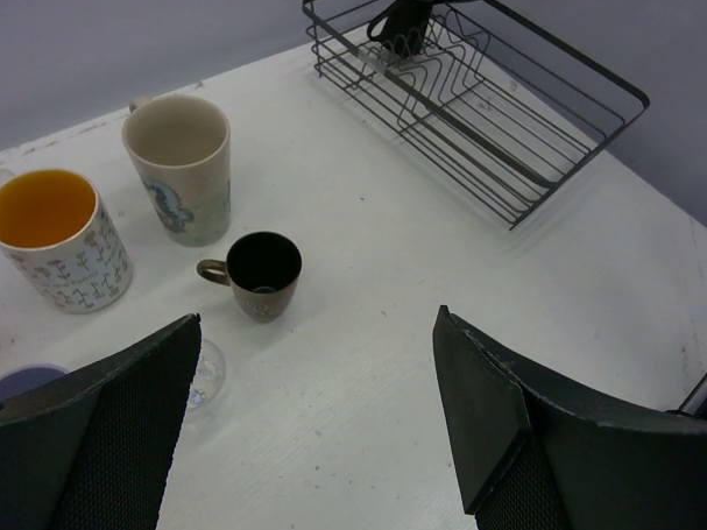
How far should you strafe to line up with the dark brown mug near column 262, row 265? Reply in plain English. Answer: 69 millimetres to the left to line up with the dark brown mug near column 262, row 265.
What's the along-axis gap between the gripper tips and the dark brown mug near column 262, row 265? Tell me briefly. Answer: Approximately 227 millimetres.
